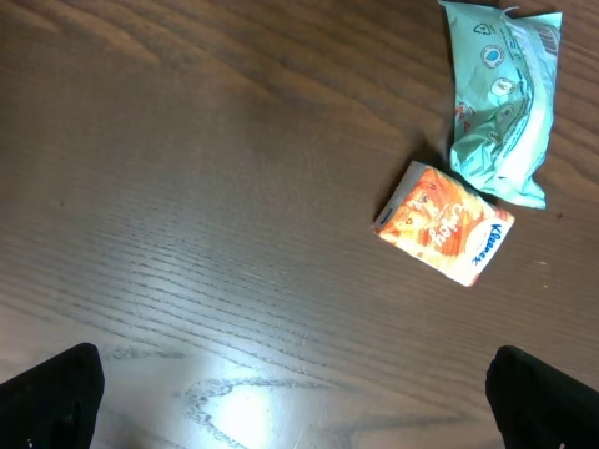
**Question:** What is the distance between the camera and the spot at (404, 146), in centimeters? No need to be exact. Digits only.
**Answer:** 27

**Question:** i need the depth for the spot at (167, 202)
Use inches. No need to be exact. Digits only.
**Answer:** 10

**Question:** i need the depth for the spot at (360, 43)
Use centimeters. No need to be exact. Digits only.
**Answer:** 26

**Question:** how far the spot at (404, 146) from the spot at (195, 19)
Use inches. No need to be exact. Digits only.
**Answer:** 6

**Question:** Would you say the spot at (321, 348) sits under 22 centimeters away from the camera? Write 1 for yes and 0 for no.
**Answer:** 0

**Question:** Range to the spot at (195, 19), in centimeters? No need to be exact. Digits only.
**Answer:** 24

